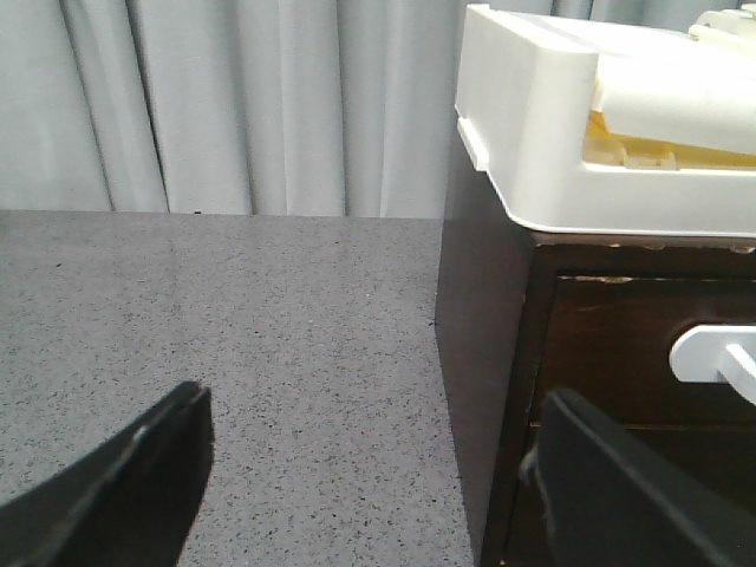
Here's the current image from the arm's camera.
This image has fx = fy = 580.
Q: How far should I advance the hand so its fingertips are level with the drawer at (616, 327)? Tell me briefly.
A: 128 millimeters.
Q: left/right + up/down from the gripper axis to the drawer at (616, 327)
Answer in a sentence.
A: Go 104 millimeters to the right and 44 millimeters down.
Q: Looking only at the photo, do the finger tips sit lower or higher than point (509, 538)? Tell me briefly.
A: The finger tips are higher in the photo.
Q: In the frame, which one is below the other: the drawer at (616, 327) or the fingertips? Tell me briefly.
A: The fingertips appear below the drawer at (616, 327) in the frame.
